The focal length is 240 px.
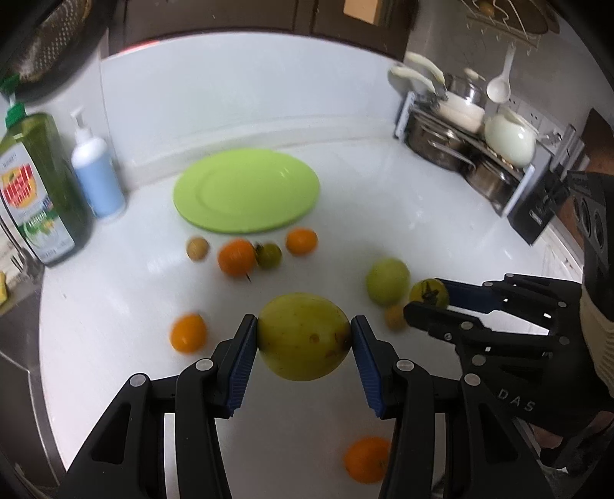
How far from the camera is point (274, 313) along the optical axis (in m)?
0.112

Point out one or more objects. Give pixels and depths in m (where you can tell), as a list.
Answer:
- green round fruit (387,281): 0.226 m
- green dish-soap bottle (37,192)
- large yellow-green fruit (303,337): 0.103 m
- lime-green plate (245,190): 0.347 m
- blue pump bottle (97,176)

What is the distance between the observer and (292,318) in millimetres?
107

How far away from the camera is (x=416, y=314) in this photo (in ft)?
0.438

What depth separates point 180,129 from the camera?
0.329 metres

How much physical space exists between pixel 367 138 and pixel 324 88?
0.217 m

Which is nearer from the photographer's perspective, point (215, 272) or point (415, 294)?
point (415, 294)

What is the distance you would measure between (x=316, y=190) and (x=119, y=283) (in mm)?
299

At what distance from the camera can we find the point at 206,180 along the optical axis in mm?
347

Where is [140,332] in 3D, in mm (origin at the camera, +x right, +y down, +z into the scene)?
(-169, 74, 192)

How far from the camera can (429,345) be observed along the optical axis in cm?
22.5

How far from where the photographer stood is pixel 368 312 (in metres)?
0.245

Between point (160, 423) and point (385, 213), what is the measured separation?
0.381m

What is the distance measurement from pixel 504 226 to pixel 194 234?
0.666 m

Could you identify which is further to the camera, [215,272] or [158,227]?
[158,227]

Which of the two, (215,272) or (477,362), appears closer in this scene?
(477,362)

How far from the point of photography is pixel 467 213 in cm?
42.0

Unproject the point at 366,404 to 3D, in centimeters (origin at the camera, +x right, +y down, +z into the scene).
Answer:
(5.7, 13.1, 18.2)
